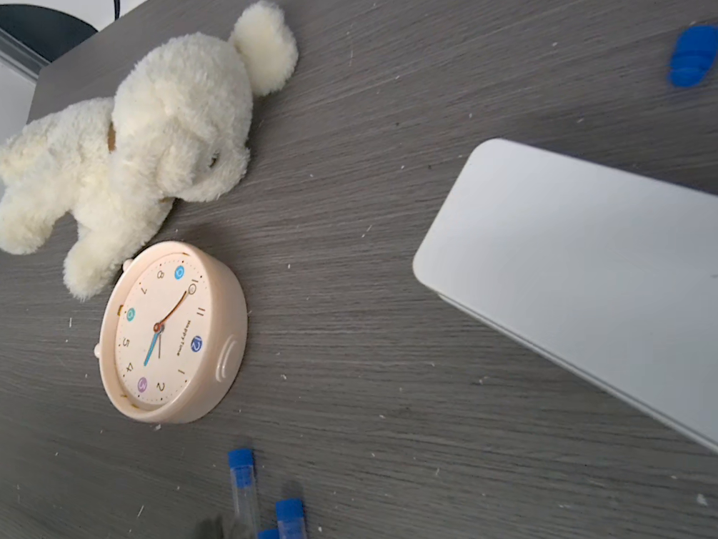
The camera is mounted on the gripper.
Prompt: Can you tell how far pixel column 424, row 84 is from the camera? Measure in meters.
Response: 0.317 metres.

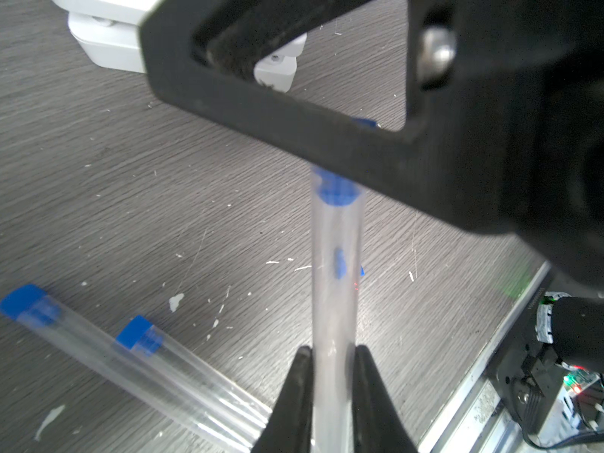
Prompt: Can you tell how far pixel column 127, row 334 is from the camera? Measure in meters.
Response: 0.154 metres.

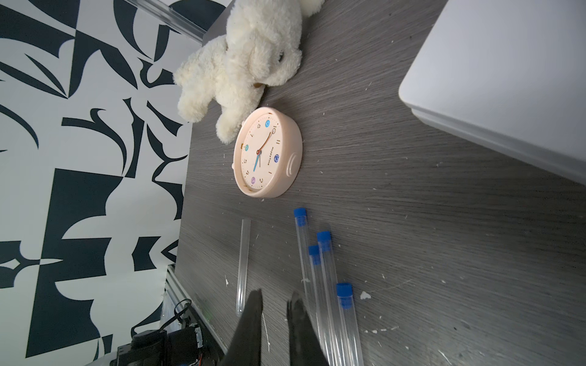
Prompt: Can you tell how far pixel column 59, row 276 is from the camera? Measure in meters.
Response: 0.503 metres.

